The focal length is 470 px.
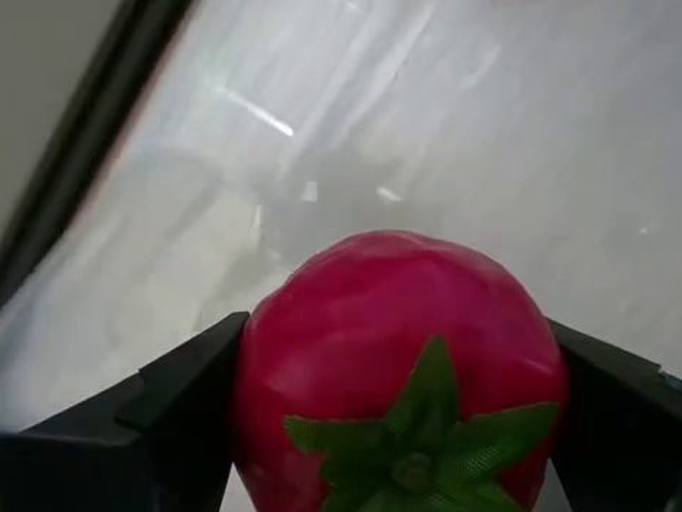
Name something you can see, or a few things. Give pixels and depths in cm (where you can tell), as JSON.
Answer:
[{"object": "clear corner tray", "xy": [139, 309]}, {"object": "red tomato", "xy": [400, 364], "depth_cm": 6.8}]

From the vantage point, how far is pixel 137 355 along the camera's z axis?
0.26 m

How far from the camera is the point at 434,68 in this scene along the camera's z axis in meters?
0.23

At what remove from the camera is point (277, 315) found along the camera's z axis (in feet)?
0.26

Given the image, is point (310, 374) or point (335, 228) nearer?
point (310, 374)

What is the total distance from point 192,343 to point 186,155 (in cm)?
17.5

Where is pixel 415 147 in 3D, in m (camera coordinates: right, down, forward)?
(0.038, -0.055, 0.239)

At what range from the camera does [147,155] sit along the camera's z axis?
24.0 centimetres

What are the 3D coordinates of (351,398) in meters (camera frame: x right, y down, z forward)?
(0.001, 0.021, 0.068)

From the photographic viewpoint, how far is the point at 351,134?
0.780ft

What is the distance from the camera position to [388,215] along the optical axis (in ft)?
0.80

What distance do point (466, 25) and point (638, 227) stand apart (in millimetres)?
137

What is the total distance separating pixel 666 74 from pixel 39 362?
36.4cm

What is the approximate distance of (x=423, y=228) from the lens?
0.24m

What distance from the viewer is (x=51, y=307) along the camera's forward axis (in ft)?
0.83

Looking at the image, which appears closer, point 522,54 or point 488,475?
point 488,475

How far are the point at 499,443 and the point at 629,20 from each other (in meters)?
0.25
